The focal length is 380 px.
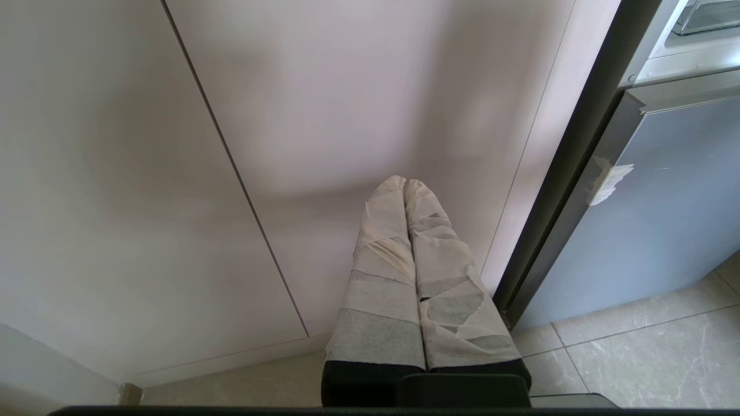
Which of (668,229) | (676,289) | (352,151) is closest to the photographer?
(352,151)

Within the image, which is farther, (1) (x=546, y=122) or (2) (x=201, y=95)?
(1) (x=546, y=122)

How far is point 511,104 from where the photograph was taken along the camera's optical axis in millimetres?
563

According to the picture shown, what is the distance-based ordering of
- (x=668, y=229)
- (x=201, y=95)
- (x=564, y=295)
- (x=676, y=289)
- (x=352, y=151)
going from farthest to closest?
1. (x=676, y=289)
2. (x=564, y=295)
3. (x=668, y=229)
4. (x=352, y=151)
5. (x=201, y=95)

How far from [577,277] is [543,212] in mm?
211

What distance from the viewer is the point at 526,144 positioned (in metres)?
0.636

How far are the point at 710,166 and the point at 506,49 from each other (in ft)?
1.509

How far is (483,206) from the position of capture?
74.2 cm

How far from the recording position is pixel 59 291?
661 millimetres

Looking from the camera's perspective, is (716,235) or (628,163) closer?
(628,163)

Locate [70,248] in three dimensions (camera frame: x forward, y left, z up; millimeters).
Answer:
(585, 462, -57)

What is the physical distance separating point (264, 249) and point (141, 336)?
40.5cm

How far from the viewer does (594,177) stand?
0.635m

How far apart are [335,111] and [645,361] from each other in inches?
44.97

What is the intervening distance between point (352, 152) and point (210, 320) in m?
0.551

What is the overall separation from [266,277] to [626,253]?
2.600 feet

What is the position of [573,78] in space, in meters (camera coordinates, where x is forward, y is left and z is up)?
(0.552, -0.297, 0.194)

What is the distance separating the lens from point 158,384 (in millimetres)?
1071

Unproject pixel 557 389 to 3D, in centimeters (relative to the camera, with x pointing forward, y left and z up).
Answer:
(103.0, -51.2, -48.8)

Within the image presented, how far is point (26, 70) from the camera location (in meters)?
0.385

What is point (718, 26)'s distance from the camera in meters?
0.529

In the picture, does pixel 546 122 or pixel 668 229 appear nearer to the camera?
pixel 546 122

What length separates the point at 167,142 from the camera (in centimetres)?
48.0
